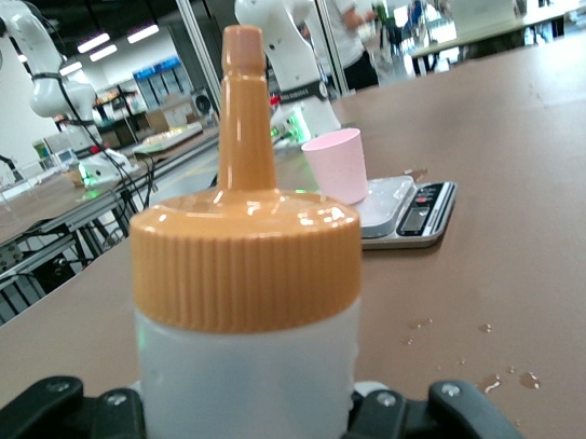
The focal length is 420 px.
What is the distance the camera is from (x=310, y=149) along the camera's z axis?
1.650 feet

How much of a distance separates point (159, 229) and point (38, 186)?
2487 mm

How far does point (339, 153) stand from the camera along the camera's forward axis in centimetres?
49.2

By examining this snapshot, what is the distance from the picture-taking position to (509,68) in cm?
117.3

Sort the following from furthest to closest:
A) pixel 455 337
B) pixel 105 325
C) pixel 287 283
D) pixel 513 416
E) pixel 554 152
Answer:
pixel 554 152 > pixel 105 325 > pixel 455 337 > pixel 513 416 > pixel 287 283

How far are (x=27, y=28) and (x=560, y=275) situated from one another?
1.733m

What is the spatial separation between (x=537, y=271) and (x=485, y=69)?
1.121m

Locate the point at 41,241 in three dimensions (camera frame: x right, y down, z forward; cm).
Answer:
(-82.2, 7.0, 136.9)

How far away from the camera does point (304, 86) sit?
1033mm

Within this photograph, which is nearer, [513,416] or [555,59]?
[513,416]

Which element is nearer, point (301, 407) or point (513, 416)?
point (301, 407)

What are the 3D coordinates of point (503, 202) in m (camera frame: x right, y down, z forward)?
(0.250, -0.021, 0.490)

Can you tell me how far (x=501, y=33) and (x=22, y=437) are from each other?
2533mm

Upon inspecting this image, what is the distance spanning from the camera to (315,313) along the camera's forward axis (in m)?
0.083

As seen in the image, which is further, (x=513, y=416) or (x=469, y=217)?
(x=469, y=217)

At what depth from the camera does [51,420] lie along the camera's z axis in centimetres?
9.5

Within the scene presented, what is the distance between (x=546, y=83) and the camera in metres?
0.908

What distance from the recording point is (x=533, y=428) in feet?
0.794

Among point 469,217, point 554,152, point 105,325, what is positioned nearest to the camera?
point 469,217

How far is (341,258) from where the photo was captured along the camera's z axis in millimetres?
86

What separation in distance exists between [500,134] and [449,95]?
44.9cm

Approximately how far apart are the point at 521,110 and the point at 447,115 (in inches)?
6.43

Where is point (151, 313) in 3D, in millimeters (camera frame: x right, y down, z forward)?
(-27, 18, 82)
